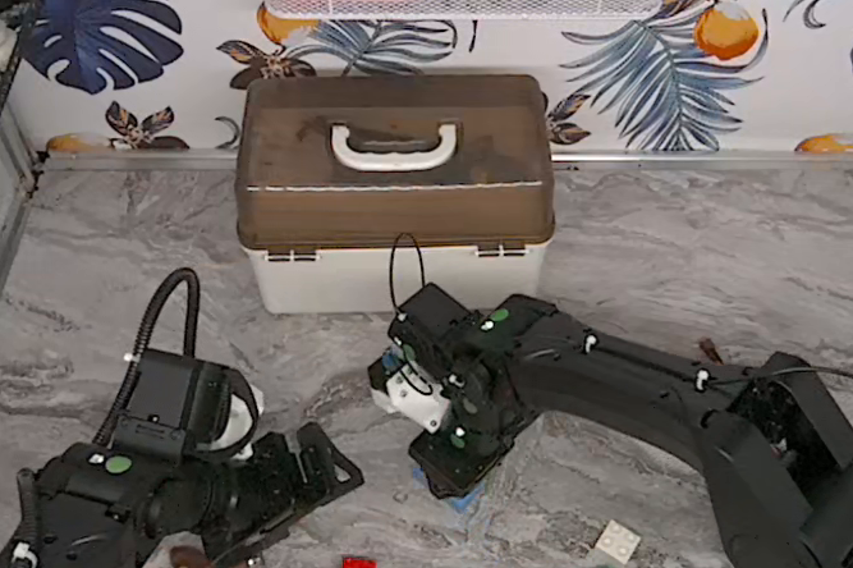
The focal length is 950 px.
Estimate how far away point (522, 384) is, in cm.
69.2
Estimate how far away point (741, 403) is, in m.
0.589
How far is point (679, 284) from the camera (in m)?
1.122
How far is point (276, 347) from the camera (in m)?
1.059
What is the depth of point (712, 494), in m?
0.565
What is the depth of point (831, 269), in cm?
113.5
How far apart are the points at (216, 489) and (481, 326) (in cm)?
23.1
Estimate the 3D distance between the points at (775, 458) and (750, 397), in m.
0.048
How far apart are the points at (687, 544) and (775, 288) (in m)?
0.351
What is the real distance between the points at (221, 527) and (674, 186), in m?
0.755
